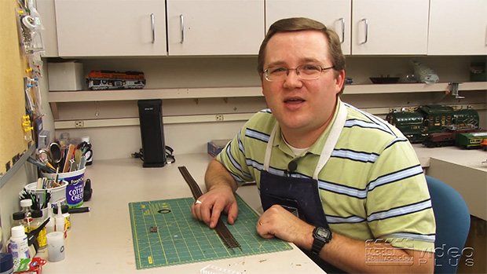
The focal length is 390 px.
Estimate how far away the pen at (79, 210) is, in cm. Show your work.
Opposite edges: (68, 211), (89, 209)
True span across the view ≈ 7.8 cm
Span in pixels = √((89 - 68)² + (211 - 209)²) = 21 px
Depth = focal length · true span / span in pixels = 390 · 7.8 / 21 = 144.9 cm
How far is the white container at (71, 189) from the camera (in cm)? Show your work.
Opposite edges: (42, 175), (84, 175)
True span across the view ≈ 15.5 cm
Span in pixels = 84 - 42 = 42 px
Depth = focal length · true span / span in pixels = 390 · 15.5 / 42 = 143.9 cm
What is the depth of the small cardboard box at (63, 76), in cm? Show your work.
Opposite edges: (47, 76), (84, 77)
True span across the view ≈ 20.3 cm
Span in pixels = √((84 - 47)² + (77 - 76)²) = 37 px
Depth = focal length · true span / span in pixels = 390 · 20.3 / 37 = 214.0 cm
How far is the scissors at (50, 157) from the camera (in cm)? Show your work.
Opposite edges: (54, 142), (54, 168)
True span across the view ≈ 10.5 cm
Span in pixels = 168 - 142 = 26 px
Depth = focal length · true span / span in pixels = 390 · 10.5 / 26 = 157.5 cm
